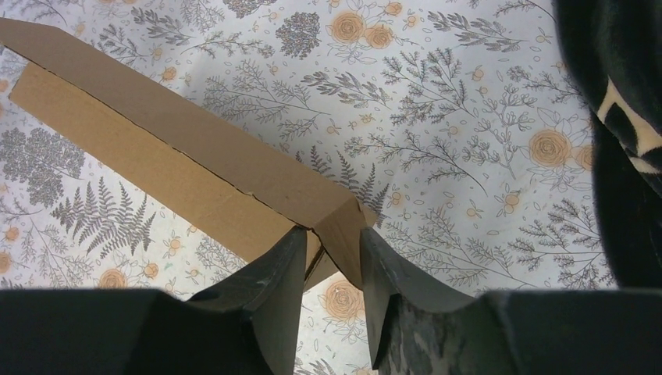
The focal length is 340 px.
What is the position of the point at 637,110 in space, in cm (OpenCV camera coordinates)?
(26.4, -7.0, 29.1)

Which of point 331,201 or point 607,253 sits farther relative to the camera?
point 607,253

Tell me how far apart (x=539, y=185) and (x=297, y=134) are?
10.41 inches

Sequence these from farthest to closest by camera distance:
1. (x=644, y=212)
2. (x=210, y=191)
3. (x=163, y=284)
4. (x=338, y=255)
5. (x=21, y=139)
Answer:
(x=21, y=139), (x=163, y=284), (x=644, y=212), (x=210, y=191), (x=338, y=255)

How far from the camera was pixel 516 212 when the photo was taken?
34.3 centimetres

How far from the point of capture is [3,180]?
467 millimetres

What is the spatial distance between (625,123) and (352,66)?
0.898 ft

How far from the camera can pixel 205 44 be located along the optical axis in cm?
43.6

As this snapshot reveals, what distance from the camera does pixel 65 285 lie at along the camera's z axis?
42.7 cm

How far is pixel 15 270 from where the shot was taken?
0.443 metres

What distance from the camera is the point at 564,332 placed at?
0.101 feet

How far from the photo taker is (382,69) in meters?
0.388

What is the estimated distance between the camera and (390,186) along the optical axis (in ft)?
1.212

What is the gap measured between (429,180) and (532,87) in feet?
0.481

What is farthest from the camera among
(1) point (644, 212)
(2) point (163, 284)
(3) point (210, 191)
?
(2) point (163, 284)

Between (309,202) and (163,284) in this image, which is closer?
(309,202)

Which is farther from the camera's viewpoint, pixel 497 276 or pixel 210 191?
pixel 497 276

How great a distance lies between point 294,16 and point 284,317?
0.415 m

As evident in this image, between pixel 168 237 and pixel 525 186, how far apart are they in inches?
16.10

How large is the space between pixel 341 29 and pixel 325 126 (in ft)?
0.398

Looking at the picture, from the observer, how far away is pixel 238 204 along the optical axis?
7.70 inches

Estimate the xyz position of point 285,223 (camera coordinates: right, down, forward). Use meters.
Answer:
(-0.027, 0.018, 0.188)

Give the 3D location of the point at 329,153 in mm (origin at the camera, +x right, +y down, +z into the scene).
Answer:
(-6, -43, 387)
